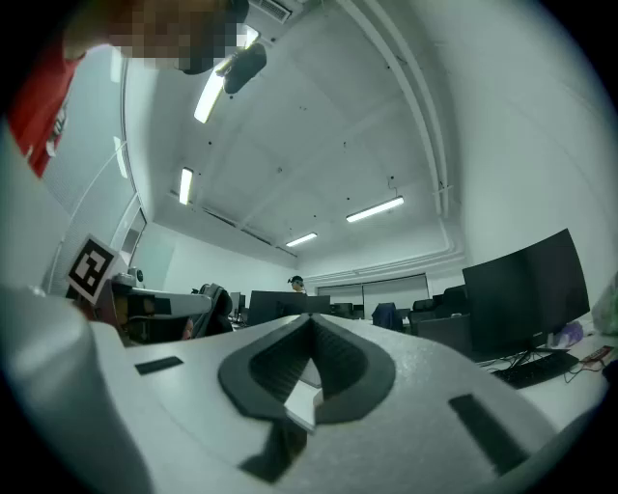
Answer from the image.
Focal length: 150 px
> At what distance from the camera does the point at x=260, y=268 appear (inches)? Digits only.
184.6
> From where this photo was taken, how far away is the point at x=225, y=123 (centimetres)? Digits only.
175.0
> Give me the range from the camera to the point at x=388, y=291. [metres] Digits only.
3.350
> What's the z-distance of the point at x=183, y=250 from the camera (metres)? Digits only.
3.135
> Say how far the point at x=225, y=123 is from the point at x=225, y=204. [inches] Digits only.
86.3
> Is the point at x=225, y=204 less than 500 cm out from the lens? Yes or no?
yes
